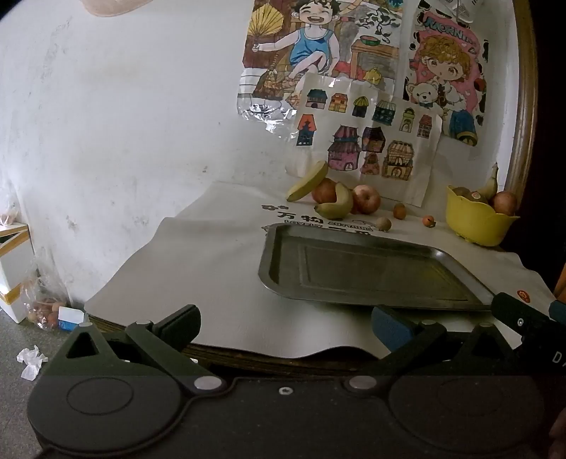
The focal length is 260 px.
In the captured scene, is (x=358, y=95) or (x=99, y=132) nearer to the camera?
(x=358, y=95)

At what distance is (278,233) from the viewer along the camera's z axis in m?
0.386

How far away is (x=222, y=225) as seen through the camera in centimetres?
40.1

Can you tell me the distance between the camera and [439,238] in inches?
20.01

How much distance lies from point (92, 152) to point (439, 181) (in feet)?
3.290

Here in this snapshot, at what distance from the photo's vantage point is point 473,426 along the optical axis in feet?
0.114

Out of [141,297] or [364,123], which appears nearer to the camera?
[141,297]

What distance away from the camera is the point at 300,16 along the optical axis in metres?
0.466

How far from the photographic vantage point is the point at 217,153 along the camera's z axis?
24.42 inches

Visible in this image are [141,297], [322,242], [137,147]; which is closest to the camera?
[141,297]

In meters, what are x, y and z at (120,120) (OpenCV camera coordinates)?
(-0.461, -0.340, 0.584)

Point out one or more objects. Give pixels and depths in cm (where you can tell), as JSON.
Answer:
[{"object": "bananas", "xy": [334, 205], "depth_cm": 50.0}, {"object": "white box", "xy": [12, 272]}]

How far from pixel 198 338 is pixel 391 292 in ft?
0.704

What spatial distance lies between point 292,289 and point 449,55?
2.358 feet

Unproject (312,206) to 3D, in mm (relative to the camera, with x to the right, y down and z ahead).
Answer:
(59, -76, 567)

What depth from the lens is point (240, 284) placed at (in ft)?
0.897

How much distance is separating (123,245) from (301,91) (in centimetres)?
68.8

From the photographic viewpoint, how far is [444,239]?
1.665ft
